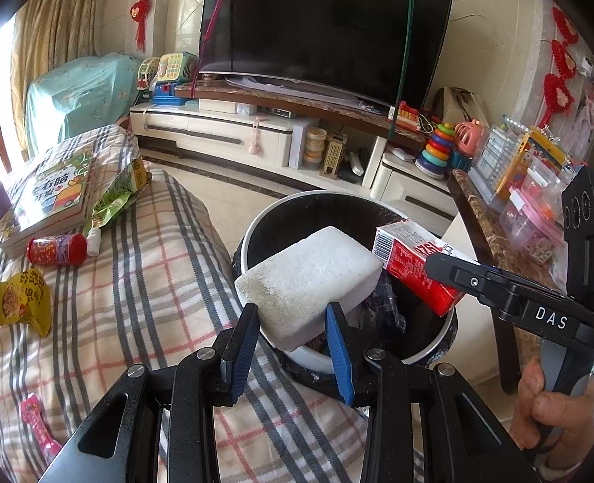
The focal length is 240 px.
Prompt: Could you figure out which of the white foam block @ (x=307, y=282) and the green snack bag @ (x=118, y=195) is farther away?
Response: the green snack bag

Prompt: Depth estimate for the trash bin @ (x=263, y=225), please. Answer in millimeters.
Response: 226 millimeters

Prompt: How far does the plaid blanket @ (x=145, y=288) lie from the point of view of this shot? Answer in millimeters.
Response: 170 millimeters

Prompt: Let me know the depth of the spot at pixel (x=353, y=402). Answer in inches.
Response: 2.5 inches

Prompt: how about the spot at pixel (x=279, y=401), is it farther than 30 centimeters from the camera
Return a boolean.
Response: false

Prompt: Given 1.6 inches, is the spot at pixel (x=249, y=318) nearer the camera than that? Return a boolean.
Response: false

